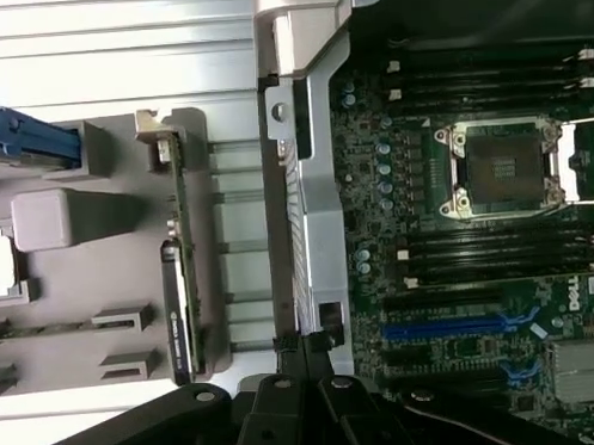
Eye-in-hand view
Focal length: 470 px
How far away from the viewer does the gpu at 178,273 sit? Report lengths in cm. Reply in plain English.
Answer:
The gpu at 178,273 appears at a camera distance of 28.7 cm.
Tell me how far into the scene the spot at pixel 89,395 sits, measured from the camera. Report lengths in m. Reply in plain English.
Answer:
From where the picture was taken, the spot at pixel 89,395 is about 0.372 m away.
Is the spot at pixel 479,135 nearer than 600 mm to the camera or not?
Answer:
Yes.
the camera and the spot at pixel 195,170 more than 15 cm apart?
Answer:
Yes.
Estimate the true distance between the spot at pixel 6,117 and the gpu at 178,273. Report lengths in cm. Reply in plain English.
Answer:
The segment joining the spot at pixel 6,117 and the gpu at 178,273 has a length of 12.7 cm.
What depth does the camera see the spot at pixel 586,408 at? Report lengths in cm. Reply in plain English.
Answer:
The camera is separated from the spot at pixel 586,408 by 37.5 cm.
